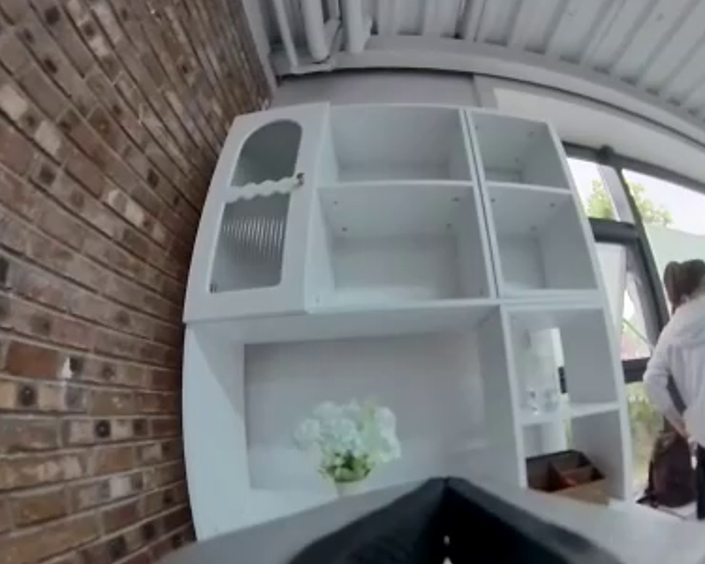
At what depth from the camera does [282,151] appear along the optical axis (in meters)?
0.774

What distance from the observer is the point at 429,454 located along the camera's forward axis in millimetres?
664

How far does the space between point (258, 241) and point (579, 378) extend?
857mm

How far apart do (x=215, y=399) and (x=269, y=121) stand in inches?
29.30

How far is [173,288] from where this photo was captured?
74.7 centimetres

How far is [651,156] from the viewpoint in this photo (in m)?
1.264

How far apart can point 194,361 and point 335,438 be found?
0.432 metres

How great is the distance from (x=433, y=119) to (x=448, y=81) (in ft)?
2.543

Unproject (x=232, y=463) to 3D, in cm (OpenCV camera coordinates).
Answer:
(-33.0, 43.5, 63.3)

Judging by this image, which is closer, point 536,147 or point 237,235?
point 237,235

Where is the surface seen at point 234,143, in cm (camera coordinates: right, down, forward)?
(-33.8, -38.6, 79.5)

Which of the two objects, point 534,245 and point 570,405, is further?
point 534,245

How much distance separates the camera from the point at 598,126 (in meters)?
1.244

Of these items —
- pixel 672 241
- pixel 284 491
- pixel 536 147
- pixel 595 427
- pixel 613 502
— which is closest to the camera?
pixel 613 502

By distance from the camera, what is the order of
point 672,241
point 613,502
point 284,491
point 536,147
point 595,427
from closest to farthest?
1. point 613,502
2. point 595,427
3. point 284,491
4. point 536,147
5. point 672,241

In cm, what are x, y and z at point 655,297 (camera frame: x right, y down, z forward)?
(153.2, -0.2, 94.8)

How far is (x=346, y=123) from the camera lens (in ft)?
2.785

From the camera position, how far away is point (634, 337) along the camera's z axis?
40.79 inches

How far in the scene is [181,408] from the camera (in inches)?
26.97

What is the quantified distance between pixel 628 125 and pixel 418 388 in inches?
78.31

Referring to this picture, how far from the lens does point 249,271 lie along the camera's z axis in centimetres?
64.0

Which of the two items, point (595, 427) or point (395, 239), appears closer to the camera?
point (595, 427)

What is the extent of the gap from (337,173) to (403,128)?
0.253 m
